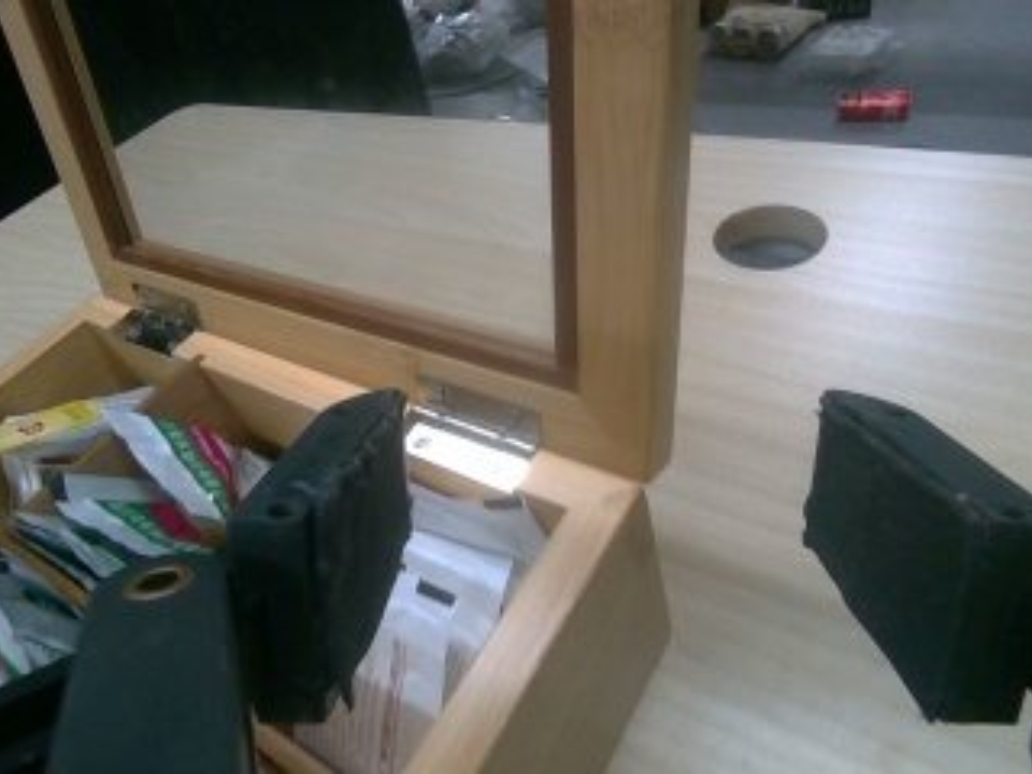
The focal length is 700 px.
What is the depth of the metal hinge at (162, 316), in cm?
22.9
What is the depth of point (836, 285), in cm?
28.9
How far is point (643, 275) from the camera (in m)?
0.133
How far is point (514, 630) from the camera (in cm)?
13.5
